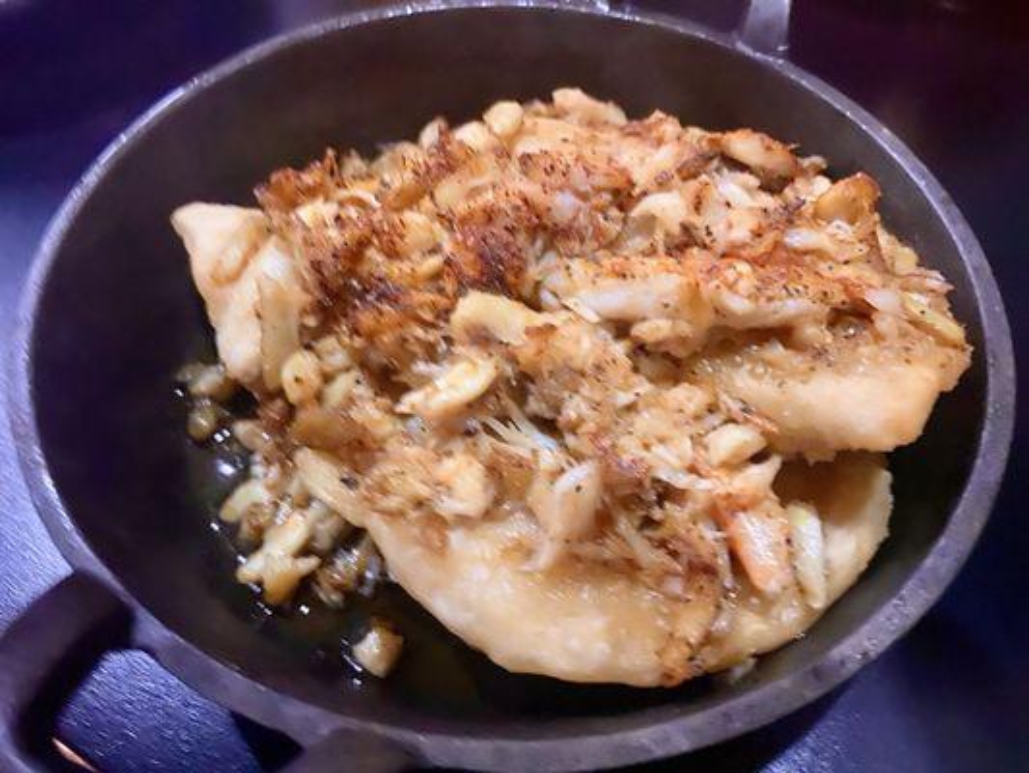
Operator: Say the depth of the food in pan at x=572, y=385. (in inches) Digits only.
Robot: 11.1
Operator: What's the distance to the skillet interior at x=163, y=325 from the camera position? (in inches) Digits only.
Robot: 13.3
Operator: Between the point at x=784, y=549 and the point at x=616, y=28, which is at greater depth?
Robot: point at x=616, y=28
Operator: Tell me how far into the scene the point at x=481, y=339 sits, measured from the camera. (in inches) Digits only.
Robot: 11.4
